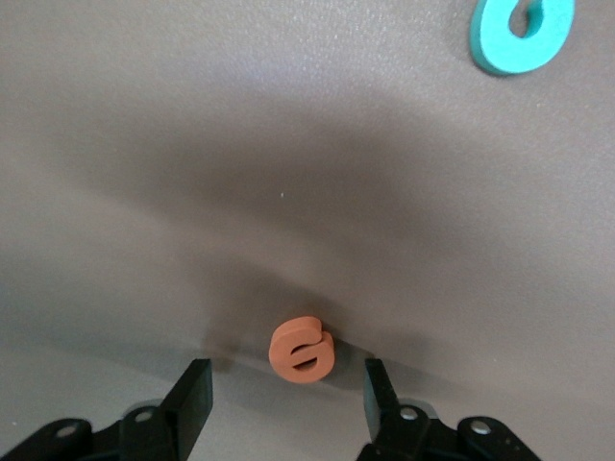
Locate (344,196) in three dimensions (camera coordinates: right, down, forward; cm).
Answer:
(1.1, -1.3, 12.6)

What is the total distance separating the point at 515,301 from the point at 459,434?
0.06 meters

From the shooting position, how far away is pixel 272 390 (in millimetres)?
157

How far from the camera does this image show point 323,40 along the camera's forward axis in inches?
4.31

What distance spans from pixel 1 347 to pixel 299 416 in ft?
0.42

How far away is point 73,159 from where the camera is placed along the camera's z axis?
12.4cm

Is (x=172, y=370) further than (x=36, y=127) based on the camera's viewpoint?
Yes

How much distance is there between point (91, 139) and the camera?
0.12 metres

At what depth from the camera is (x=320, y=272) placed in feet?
0.45

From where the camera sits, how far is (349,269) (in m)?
0.14

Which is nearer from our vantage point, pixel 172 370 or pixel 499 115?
pixel 499 115

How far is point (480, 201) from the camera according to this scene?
0.411ft

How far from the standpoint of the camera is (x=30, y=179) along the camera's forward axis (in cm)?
12.7

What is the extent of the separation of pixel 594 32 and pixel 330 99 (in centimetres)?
7.8

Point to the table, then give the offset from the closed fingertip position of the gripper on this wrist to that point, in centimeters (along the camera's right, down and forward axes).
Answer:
[287, 144], offset (0.3, -9.1, -4.4)

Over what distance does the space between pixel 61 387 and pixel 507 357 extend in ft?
0.62

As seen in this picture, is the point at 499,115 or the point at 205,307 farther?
the point at 205,307

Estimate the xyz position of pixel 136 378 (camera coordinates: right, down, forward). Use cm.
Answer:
(-7.4, 6.1, 15.7)
